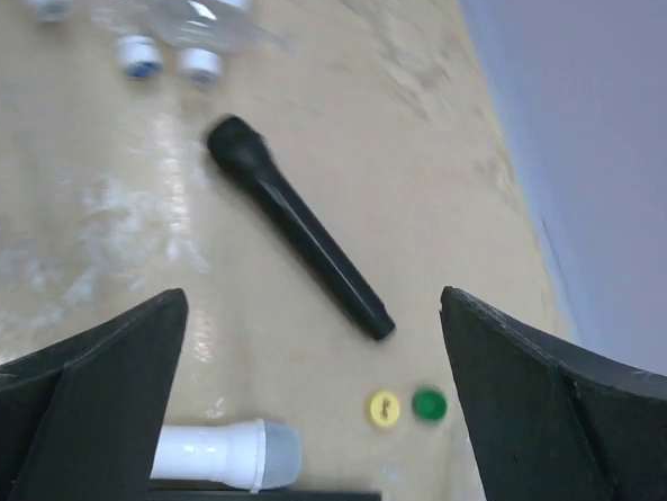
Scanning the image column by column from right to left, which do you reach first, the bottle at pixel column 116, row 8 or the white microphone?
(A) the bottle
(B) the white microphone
B
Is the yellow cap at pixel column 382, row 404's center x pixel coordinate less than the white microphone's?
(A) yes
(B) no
B
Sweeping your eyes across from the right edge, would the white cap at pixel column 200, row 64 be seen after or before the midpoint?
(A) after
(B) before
A
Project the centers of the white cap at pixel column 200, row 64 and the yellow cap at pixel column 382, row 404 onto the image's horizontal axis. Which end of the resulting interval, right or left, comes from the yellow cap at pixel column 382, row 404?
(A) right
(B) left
A
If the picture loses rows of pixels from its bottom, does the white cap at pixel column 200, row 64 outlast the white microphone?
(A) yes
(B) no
A
